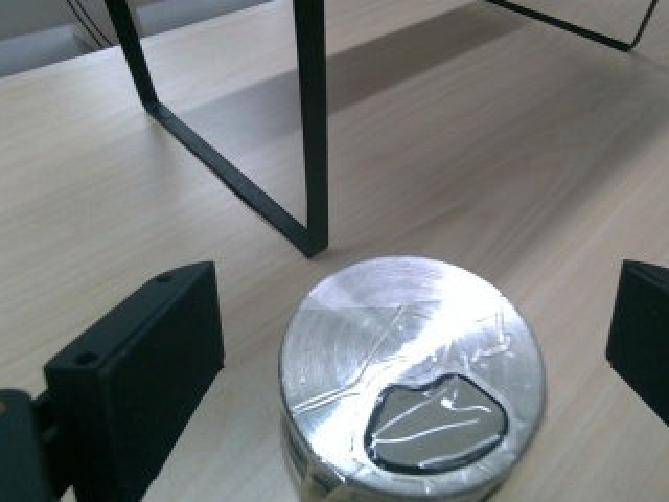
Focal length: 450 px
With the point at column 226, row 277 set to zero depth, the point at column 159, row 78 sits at 5 inches.
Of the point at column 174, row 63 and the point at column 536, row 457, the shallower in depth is the point at column 536, row 457.
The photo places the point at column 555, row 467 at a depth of 6 inches.
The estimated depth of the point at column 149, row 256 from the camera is 9 inches.
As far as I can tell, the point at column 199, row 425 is 7 inches from the camera.
